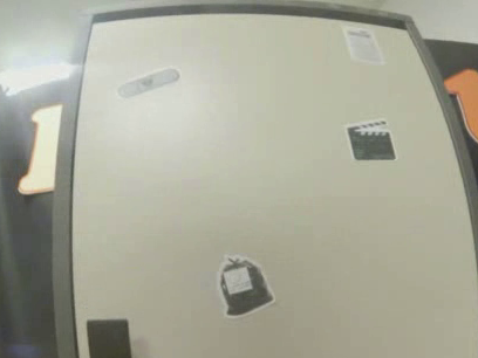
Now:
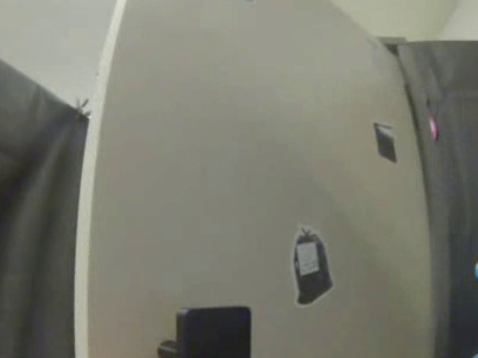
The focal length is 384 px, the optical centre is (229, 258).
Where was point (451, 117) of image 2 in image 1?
hidden
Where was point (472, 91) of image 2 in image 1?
hidden
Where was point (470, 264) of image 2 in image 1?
hidden
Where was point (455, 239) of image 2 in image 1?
hidden
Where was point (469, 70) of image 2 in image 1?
hidden
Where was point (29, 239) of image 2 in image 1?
out of view
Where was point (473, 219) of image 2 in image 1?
hidden
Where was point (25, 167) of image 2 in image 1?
out of view
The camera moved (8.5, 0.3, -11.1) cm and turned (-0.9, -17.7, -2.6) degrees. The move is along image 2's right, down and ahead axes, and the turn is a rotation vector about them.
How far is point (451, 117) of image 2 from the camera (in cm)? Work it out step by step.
Match in image 1: hidden, so can't triangulate
Estimated depth ≈ 72.4 cm
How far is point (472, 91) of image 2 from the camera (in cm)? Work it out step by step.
Match in image 1: hidden, so can't triangulate
Estimated depth ≈ 68.8 cm
